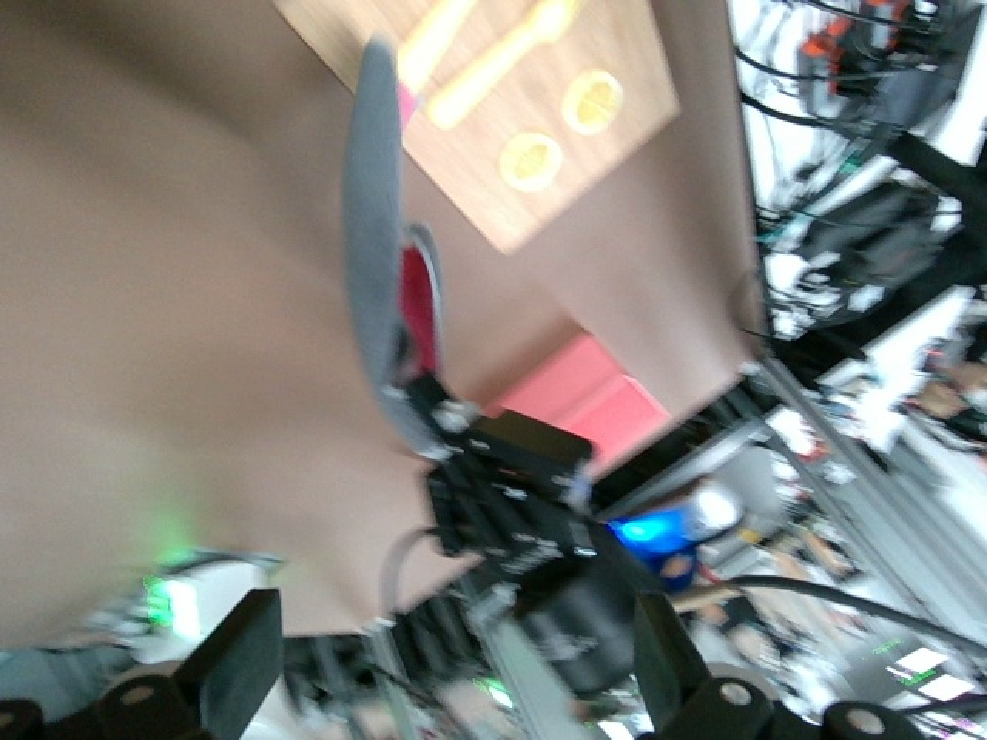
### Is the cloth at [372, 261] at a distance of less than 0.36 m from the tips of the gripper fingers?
yes

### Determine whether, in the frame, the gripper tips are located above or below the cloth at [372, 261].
below

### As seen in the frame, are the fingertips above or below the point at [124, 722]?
above

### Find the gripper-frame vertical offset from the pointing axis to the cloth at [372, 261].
0.110 m up

